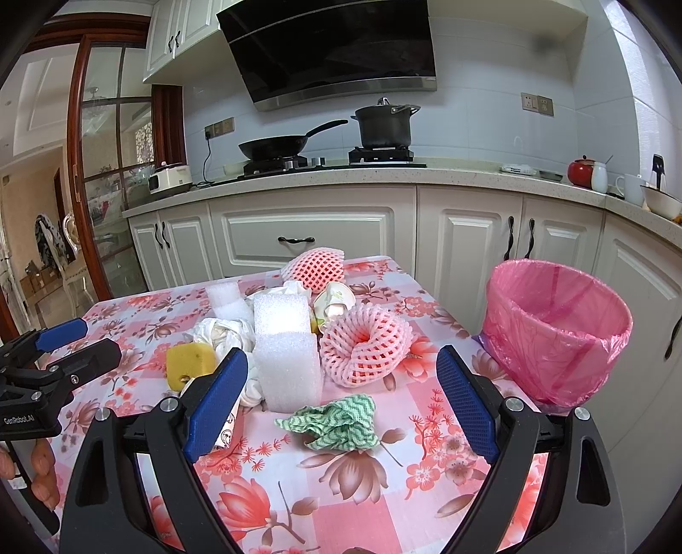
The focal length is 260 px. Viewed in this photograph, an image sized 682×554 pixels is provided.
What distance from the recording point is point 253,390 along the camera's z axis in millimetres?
223

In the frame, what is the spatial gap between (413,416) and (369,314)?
0.358ft

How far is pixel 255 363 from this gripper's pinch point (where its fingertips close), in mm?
124

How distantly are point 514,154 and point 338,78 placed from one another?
2.854 feet

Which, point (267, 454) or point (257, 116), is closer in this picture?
point (267, 454)

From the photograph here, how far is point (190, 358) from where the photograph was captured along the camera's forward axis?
23.4 centimetres

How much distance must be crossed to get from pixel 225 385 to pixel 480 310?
2.584 ft

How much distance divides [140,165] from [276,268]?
4.673 feet

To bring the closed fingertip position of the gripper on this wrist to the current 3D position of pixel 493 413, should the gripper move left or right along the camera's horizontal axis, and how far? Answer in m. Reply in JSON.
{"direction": "right", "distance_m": 0.047}

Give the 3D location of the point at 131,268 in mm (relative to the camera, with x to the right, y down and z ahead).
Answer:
(-2309, -147, 2193)

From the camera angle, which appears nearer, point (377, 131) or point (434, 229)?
point (434, 229)

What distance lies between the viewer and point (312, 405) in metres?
0.238

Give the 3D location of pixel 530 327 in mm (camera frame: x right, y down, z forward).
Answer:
(195, 48, 219)

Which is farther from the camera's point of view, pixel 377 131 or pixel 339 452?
pixel 377 131

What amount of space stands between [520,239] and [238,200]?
880mm

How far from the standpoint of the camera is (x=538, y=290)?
1.216 ft

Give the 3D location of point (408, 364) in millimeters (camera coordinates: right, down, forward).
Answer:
(75, 96, 287)

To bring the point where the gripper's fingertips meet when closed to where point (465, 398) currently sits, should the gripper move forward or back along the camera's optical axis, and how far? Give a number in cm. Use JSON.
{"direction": "back", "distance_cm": 4.7}

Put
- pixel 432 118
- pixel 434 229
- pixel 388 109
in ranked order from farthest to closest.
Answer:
pixel 432 118 > pixel 388 109 > pixel 434 229

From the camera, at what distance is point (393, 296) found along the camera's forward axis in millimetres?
433

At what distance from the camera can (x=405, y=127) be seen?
2.604 feet

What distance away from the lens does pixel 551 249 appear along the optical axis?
56.6 cm

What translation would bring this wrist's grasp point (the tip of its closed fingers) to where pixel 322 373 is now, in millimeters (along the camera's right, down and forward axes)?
(-23, 66, 152)

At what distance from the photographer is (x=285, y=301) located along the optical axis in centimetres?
28.4

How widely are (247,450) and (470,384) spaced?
209mm

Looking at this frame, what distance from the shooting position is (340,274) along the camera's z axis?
17.50 inches

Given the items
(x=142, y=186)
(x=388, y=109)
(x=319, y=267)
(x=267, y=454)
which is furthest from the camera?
(x=142, y=186)
